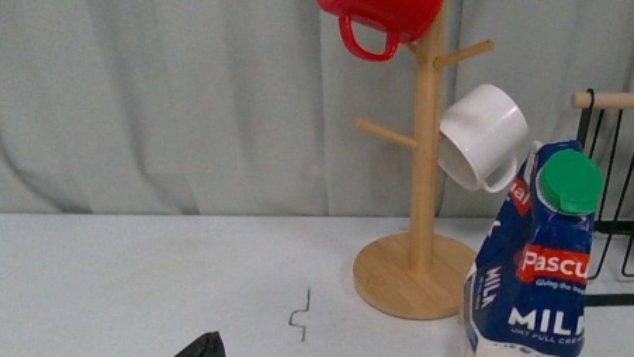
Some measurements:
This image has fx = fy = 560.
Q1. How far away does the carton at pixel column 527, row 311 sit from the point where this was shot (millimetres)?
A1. 292 mm.

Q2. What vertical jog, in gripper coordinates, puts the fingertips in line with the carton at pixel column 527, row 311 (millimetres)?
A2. Down 118 mm.

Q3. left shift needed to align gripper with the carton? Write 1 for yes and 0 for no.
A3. 0

